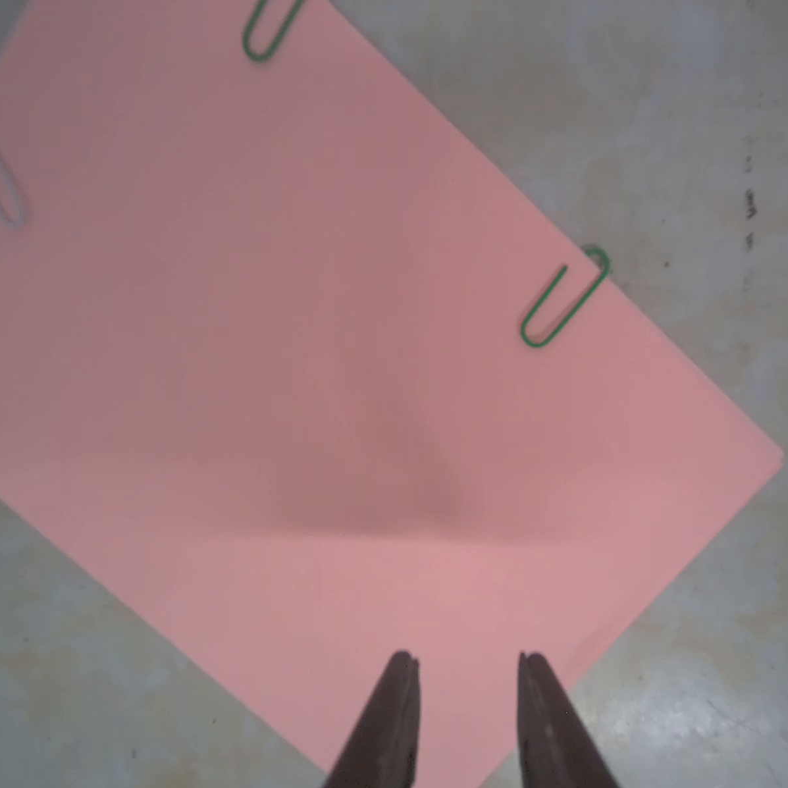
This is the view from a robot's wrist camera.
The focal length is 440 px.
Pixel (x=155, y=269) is 0.0 centimetres above the work surface.
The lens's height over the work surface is 11.1 centimetres.
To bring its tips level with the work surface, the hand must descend 2.3 centimetres.
